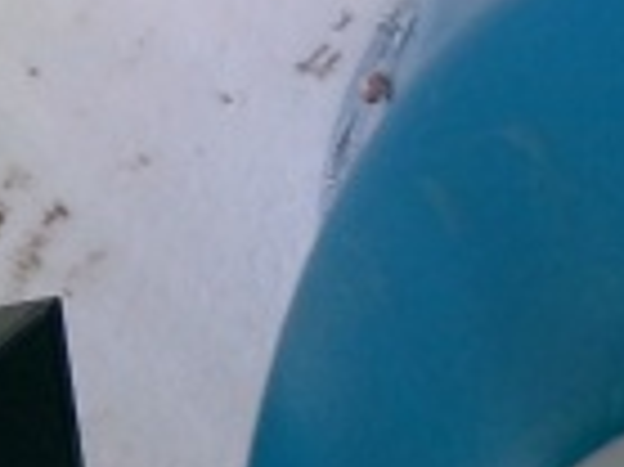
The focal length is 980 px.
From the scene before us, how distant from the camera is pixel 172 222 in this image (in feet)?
0.72

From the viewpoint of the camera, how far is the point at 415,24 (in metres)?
0.21

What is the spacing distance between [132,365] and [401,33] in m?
0.10

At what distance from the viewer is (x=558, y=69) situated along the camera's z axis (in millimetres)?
52

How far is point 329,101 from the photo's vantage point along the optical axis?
0.21 m

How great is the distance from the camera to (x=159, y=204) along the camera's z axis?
8.66 inches

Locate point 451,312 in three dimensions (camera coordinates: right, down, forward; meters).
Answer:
(0.007, 0.004, 0.050)

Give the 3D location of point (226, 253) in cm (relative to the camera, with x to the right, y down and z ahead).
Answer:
(-1.8, 0.5, 22.1)

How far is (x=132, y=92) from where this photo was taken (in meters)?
0.22

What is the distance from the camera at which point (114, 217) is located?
0.22m

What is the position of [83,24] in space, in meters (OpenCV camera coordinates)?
(-0.046, -0.043, 0.214)

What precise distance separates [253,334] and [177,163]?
0.136 ft

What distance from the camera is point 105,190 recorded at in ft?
0.72

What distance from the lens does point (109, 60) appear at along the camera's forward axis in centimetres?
21.5

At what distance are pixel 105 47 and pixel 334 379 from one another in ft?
0.56

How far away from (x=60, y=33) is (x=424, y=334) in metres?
0.18
